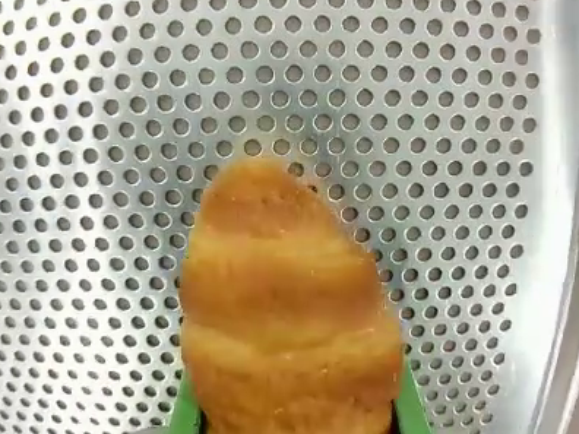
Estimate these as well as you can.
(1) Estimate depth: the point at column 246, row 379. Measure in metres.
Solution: I'd estimate 0.105 metres.
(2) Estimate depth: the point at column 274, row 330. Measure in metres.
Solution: I'd estimate 0.107 metres.
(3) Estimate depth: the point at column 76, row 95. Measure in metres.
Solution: I'd estimate 0.146 metres.
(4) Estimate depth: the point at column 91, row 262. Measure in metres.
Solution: I'd estimate 0.163 metres.
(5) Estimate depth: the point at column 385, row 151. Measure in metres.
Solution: I'd estimate 0.154 metres.
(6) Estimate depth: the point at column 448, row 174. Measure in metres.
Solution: I'd estimate 0.156 metres.
